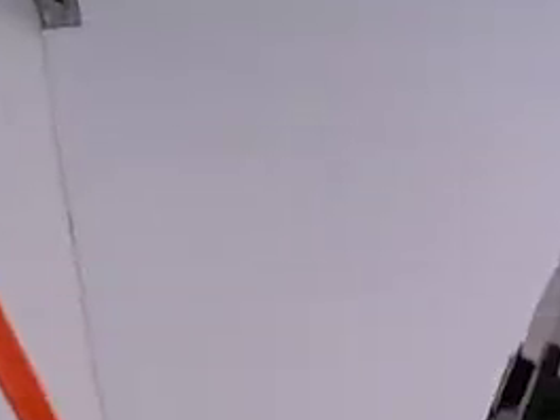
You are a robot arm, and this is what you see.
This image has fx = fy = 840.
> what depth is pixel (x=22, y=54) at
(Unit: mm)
Close to 788 millimetres.
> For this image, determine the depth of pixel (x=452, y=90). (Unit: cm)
Depth: 79.6 centimetres.
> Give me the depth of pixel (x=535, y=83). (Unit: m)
Maybe 0.787 metres.
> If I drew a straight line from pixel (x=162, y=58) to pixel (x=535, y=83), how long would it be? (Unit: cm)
approx 35.1 centimetres
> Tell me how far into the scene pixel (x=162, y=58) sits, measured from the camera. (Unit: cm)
It's about 82.4 centimetres away.
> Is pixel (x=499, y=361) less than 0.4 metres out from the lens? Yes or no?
No
